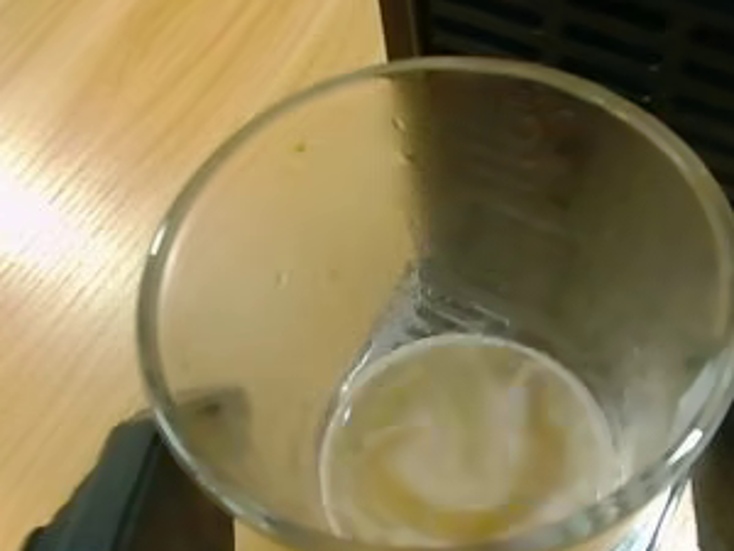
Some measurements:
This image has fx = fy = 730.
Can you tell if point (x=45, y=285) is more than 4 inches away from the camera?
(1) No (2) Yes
(2)
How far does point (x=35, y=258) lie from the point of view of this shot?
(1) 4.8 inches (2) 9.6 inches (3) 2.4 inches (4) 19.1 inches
(2)
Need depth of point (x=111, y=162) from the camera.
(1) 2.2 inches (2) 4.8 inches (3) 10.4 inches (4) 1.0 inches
(3)
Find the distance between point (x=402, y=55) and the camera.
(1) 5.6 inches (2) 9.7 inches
(1)
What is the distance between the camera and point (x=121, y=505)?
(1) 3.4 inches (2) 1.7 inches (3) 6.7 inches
(1)
